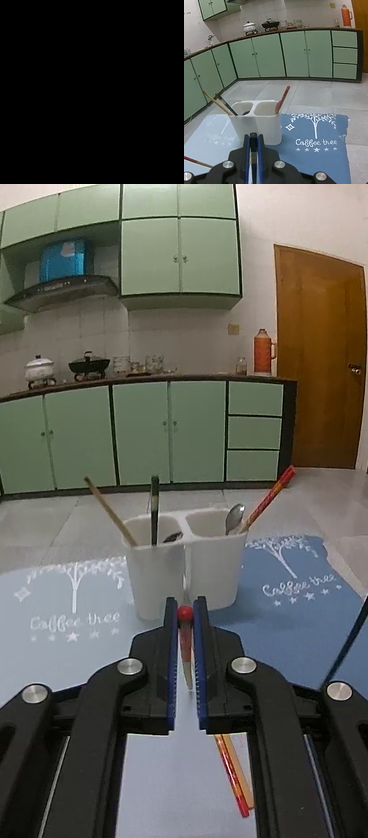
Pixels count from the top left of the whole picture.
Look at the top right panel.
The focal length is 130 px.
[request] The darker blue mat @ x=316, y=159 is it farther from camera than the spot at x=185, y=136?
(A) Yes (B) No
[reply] B
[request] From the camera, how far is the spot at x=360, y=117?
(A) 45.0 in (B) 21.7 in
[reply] A
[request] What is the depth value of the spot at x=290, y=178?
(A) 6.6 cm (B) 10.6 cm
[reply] A
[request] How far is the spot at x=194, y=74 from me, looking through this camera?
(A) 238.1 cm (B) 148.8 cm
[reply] B
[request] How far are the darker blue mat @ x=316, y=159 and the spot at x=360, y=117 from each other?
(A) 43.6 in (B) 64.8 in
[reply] A
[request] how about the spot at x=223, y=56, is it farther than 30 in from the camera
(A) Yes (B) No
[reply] A
